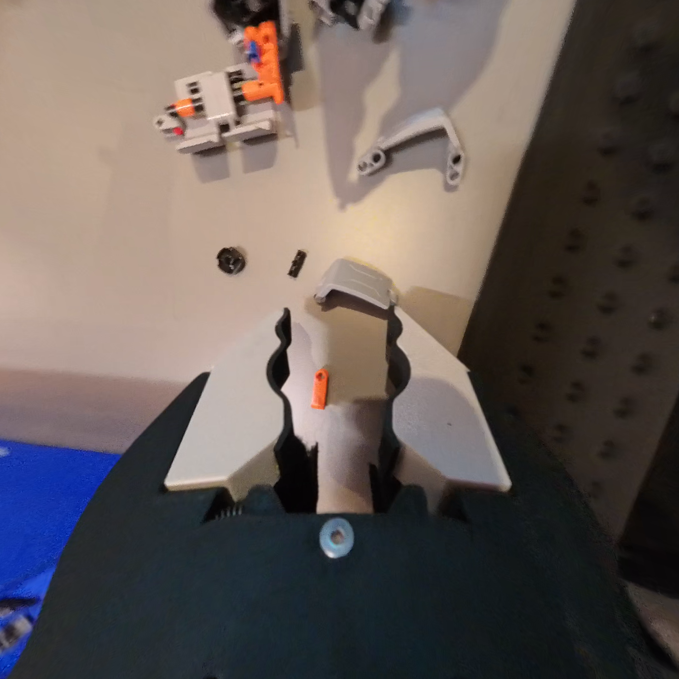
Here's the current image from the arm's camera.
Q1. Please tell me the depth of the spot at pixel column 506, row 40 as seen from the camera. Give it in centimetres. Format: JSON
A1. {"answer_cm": 15.0}

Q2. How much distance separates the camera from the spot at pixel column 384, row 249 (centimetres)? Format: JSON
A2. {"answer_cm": 16.4}

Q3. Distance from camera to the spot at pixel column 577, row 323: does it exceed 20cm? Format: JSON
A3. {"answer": false}

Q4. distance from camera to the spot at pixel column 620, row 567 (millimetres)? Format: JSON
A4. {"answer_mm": 200}

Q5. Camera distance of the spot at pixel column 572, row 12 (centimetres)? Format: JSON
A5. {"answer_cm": 14.6}

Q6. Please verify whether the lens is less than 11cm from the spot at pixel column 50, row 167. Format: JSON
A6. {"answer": false}

